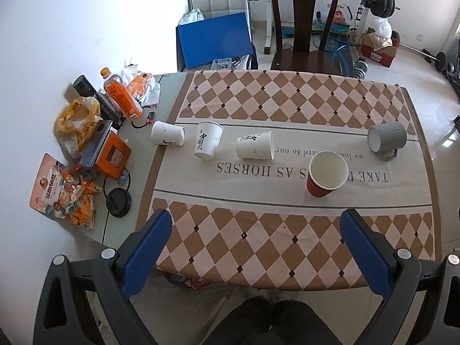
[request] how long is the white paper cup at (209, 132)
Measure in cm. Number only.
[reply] 10
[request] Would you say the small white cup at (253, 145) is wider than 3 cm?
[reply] yep
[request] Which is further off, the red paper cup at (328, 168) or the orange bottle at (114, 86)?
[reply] orange bottle
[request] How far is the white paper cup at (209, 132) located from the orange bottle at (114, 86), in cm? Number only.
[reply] 35
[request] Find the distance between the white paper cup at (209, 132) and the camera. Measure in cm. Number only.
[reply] 54
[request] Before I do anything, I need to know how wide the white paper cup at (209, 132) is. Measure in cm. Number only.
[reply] 6
